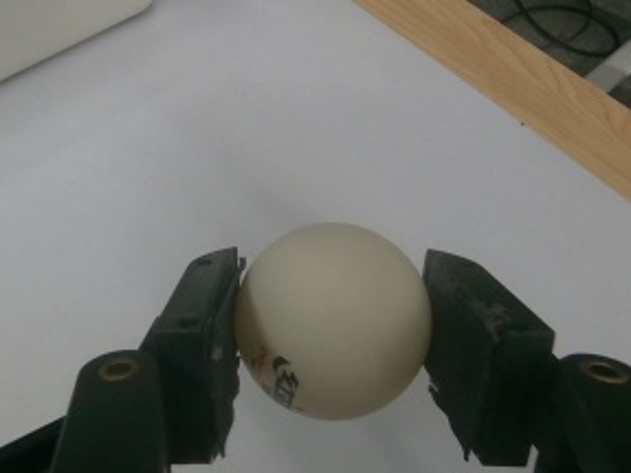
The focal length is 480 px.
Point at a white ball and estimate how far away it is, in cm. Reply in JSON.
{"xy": [335, 324], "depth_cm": 8.1}
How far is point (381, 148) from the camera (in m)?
0.277
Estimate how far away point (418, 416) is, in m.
0.212
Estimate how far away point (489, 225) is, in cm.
26.0
